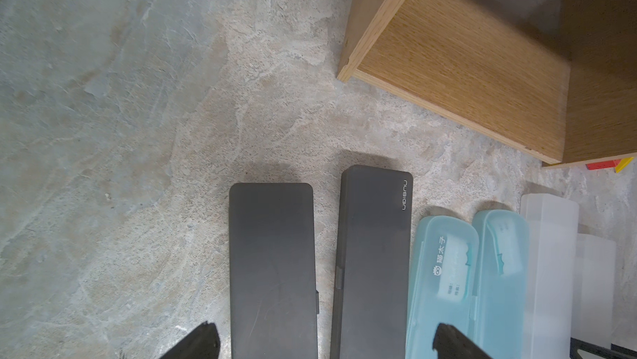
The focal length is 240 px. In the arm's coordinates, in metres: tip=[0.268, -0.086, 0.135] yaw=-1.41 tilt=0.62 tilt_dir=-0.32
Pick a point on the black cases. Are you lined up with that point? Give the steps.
Black cases: at (273, 270)
Spot straight below the gripper: (288, 273)
Error right in the picture ≈ -0.012 m
Error up in the picture ≈ 0.003 m
Picture right, in the arm's axes = (cos(yaw), sin(yaw)) = (cos(-1.41), sin(-1.41)) = (0.160, -0.987)
Picture up, in the arm's axes = (-sin(yaw), cos(yaw)) = (0.987, 0.160)
Move = error right × picture right + error up × picture up = -0.012 × (0.160, -0.987) + 0.003 × (0.987, 0.160) = (0.001, 0.012) m
New position = tip + move = (0.268, -0.086) + (0.001, 0.012) = (0.269, -0.074) m
Length of the move = √(0.001² + 0.012²) = 0.012 m
Lined up (within 0.02 m)? 0.012 < 0.02, so yes
